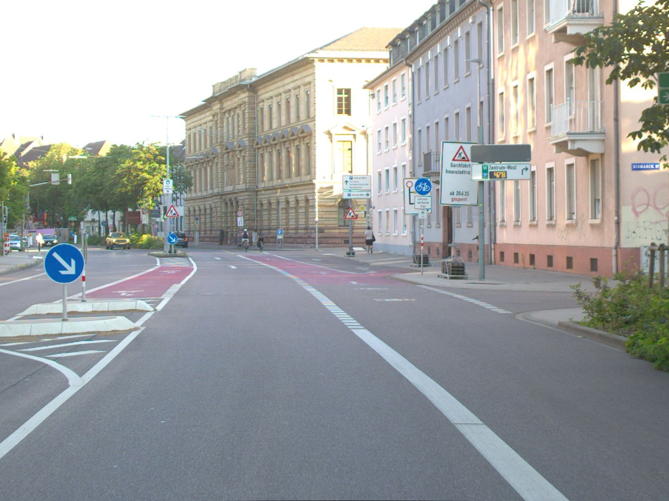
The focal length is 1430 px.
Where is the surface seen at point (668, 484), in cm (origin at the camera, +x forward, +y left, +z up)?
(882, -206, -143)

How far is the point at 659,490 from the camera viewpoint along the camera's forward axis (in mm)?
8618

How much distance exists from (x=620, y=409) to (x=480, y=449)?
300cm

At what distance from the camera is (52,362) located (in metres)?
16.5

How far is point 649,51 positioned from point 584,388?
287 inches

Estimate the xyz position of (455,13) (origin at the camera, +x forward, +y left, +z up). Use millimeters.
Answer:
(75609, -6365, 12460)

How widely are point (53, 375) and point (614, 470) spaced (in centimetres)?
739

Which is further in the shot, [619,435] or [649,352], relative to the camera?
[649,352]

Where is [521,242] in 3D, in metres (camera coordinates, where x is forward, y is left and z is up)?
(56.92, -7.41, 0.33)

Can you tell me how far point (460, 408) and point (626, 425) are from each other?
5.12 ft

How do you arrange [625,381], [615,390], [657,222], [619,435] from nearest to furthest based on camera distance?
[619,435] → [615,390] → [625,381] → [657,222]

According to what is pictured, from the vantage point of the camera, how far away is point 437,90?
77.4m

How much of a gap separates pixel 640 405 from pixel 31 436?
18.3 feet

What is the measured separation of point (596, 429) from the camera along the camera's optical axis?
1133 cm

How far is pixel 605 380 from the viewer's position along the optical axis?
49.4ft

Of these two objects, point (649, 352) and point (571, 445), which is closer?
point (571, 445)

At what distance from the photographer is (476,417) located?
11858 millimetres

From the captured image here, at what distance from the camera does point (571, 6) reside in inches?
1719

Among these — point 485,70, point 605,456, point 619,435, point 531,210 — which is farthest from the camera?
point 485,70

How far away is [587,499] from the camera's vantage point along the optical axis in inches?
324

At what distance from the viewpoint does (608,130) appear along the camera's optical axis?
44.0 m

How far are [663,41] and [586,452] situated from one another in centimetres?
1139
